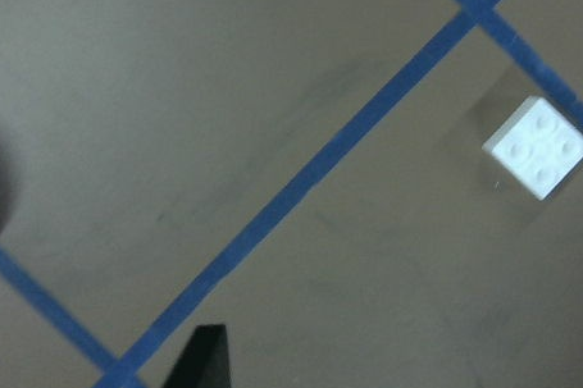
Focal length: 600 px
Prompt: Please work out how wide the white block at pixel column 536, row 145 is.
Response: It measures about 0.034 metres.

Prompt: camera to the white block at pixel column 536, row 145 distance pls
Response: 0.261 metres from the camera.

